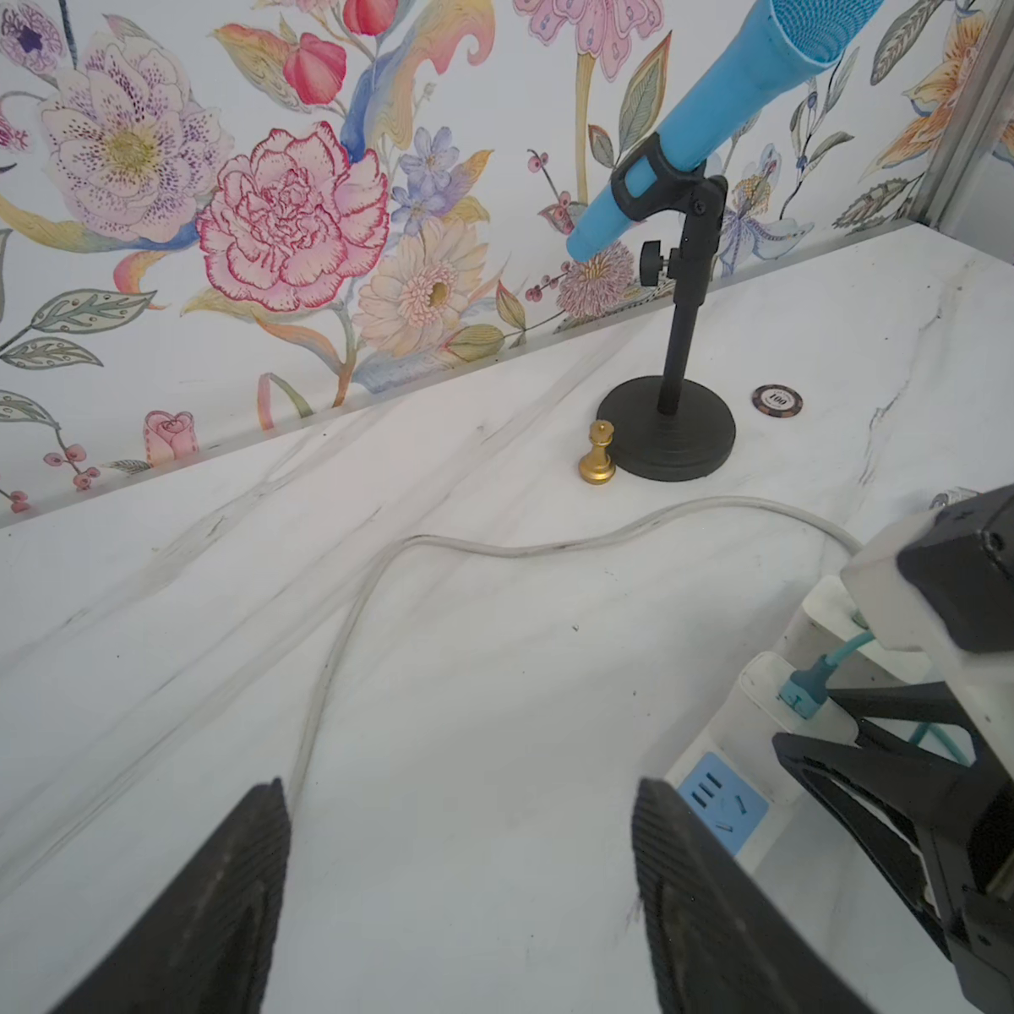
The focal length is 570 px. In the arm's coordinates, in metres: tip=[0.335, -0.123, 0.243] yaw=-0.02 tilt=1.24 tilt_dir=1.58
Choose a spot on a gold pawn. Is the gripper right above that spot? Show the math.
Gold pawn: at (597, 470)
Going straight down, the gripper lands at: (506, 986)
Error right in the image ≈ 0.089 m
Error up in the image ≈ 0.295 m
Image right, in the arm's axes = (cos(yaw), sin(yaw)) = (cos(-0.02), sin(-0.02)) = (1.000, -0.020)
Image up, in the arm's axes = (-sin(yaw), cos(yaw)) = (0.020, 1.000)
Move = error right * image right + error up * image up = 0.089 * (1.000, -0.020) + 0.295 * (0.020, 1.000) = (0.095, 0.293) m
New position = tip + move = (0.335, -0.123) + (0.095, 0.293) = (0.430, 0.170) m
Length of the move = sqrt(0.095^2 + 0.293^2) = 0.308 m
Lined up (within 0.02 m)? 0.308 >= 0.02, so no
